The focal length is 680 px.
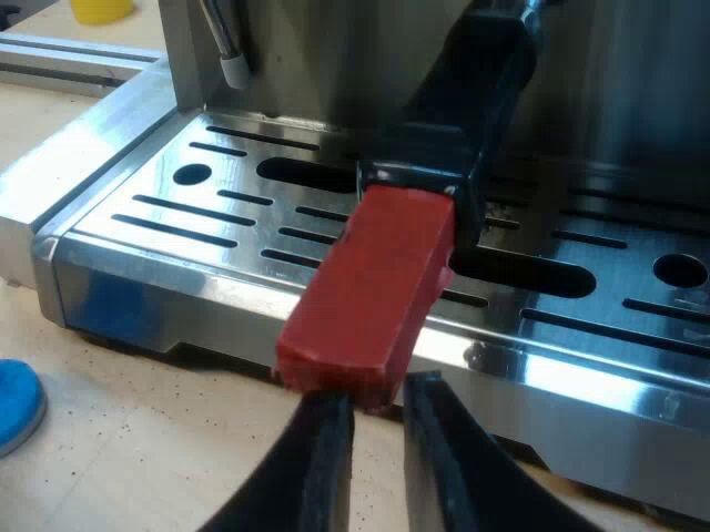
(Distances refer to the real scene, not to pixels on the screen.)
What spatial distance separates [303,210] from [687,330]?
16.7 centimetres

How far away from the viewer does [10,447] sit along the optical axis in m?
0.288

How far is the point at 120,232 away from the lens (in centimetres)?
30.7

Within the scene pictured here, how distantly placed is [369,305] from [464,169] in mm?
46

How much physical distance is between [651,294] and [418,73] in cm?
14.4

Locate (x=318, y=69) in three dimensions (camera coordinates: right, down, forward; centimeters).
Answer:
(-2.3, -10.3, 33.5)

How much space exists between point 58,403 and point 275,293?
12.2 cm

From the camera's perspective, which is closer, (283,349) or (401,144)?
(283,349)

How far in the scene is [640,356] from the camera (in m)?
0.231

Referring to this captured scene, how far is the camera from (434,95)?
0.181m

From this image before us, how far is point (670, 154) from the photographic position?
29.9 cm

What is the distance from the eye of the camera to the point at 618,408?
0.216 m

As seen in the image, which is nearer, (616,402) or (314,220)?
(616,402)

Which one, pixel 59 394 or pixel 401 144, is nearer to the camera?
pixel 401 144

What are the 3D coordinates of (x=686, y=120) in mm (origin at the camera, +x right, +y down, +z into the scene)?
(135, -66, 287)

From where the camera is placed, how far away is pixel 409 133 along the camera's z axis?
16.3 centimetres

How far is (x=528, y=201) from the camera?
302 millimetres
